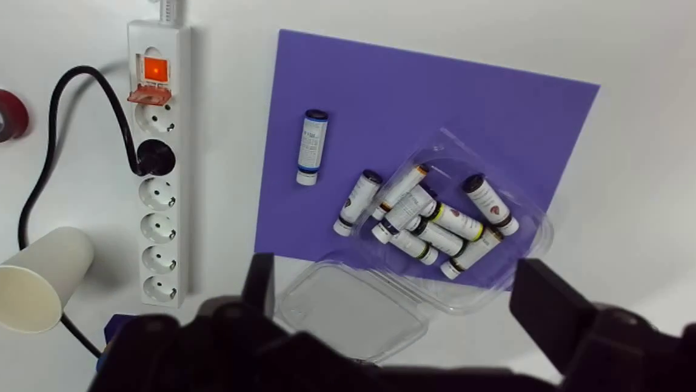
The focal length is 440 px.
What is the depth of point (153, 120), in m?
0.457
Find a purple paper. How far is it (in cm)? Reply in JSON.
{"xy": [425, 90], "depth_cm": 45.3}
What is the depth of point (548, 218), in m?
0.517
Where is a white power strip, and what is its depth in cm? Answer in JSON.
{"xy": [165, 206], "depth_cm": 49.0}
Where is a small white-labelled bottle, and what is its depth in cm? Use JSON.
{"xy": [313, 146], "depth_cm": 46.1}
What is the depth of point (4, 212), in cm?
53.4
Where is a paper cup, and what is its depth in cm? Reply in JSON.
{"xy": [53, 267], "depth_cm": 47.4}
